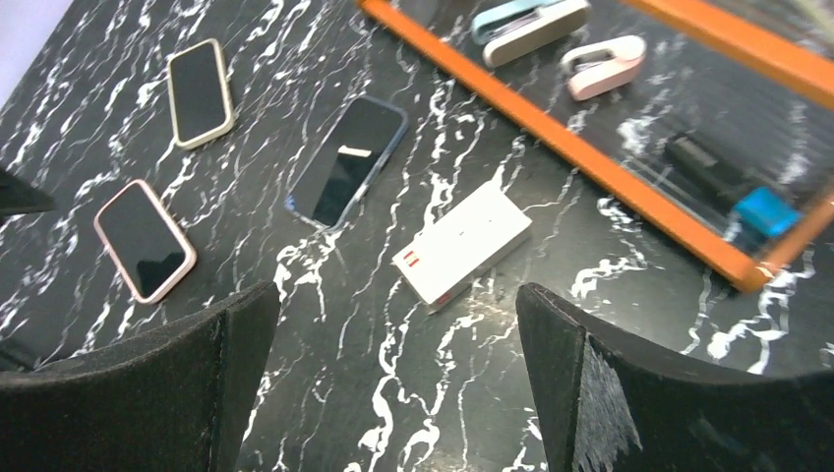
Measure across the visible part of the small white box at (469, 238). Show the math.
Physical size ≈ 11.1 cm
Endpoints: (411, 286), (512, 203)
Apparent size = √((512 − 411)² + (286 − 203)²) = 131 px
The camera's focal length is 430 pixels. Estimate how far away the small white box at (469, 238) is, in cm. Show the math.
Distance = focal length × physical size / apparent size = 430 × 11.1 / 131 = 36.4 cm
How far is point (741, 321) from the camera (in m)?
0.33
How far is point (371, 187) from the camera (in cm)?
44.0
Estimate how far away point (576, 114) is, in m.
0.41
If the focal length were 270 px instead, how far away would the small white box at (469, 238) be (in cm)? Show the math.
Distance = focal length × physical size / apparent size = 270 × 11.1 / 131 = 22.9 cm
